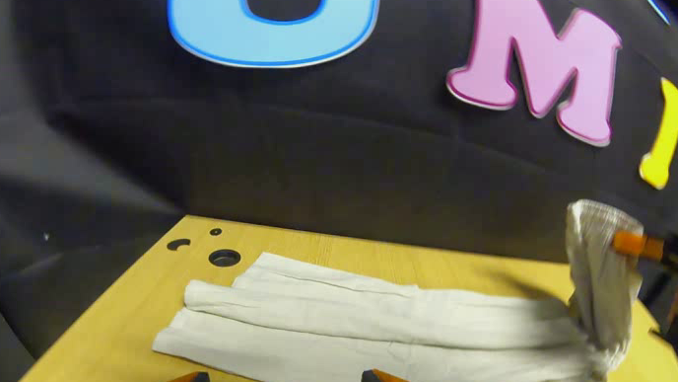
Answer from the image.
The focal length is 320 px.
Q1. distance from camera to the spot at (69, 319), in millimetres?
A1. 435

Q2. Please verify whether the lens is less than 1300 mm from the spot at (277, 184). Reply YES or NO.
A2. YES.

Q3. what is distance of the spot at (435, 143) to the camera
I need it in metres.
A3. 0.468

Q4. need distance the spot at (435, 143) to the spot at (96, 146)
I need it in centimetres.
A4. 59.0

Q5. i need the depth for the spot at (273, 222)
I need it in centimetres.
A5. 59.3

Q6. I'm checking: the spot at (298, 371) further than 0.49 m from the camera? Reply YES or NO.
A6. NO.

